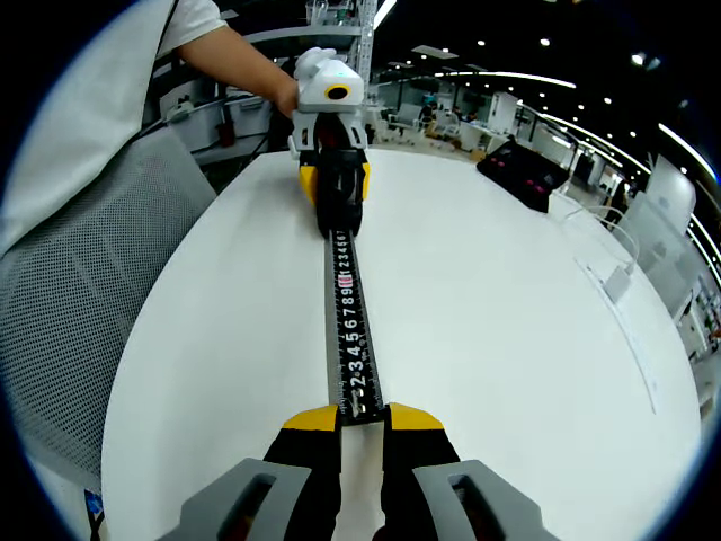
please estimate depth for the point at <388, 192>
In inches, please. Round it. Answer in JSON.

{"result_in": 14}

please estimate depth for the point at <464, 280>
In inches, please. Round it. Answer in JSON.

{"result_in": 8}

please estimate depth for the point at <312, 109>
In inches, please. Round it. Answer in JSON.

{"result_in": 9}

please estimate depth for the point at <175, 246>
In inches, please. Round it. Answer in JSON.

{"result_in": 10}

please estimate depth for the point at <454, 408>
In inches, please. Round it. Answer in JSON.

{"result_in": 5}

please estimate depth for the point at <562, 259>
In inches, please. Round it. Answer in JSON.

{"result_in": 10}

